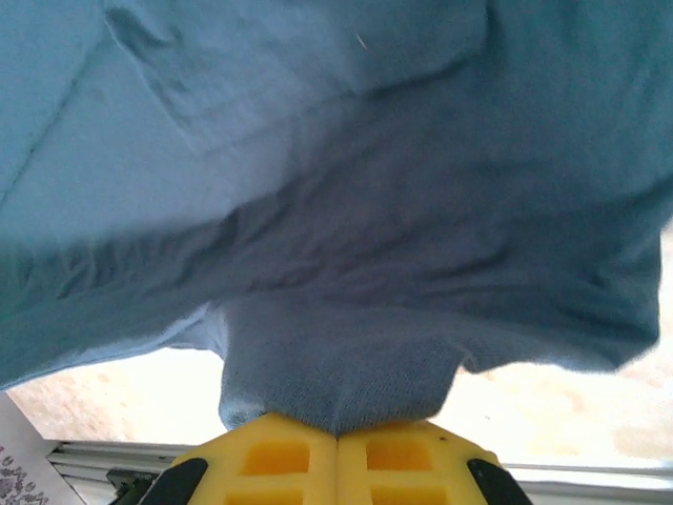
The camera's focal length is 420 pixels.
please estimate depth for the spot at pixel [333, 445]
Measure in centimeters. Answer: about 6.8 centimeters
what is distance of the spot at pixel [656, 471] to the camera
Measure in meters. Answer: about 0.216 meters
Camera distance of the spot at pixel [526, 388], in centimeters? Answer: about 22.7 centimeters
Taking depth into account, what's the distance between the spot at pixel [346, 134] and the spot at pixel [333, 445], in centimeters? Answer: about 16.4 centimeters
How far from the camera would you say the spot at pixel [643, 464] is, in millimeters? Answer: about 217 millimeters
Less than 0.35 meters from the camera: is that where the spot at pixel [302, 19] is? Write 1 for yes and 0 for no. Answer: 1
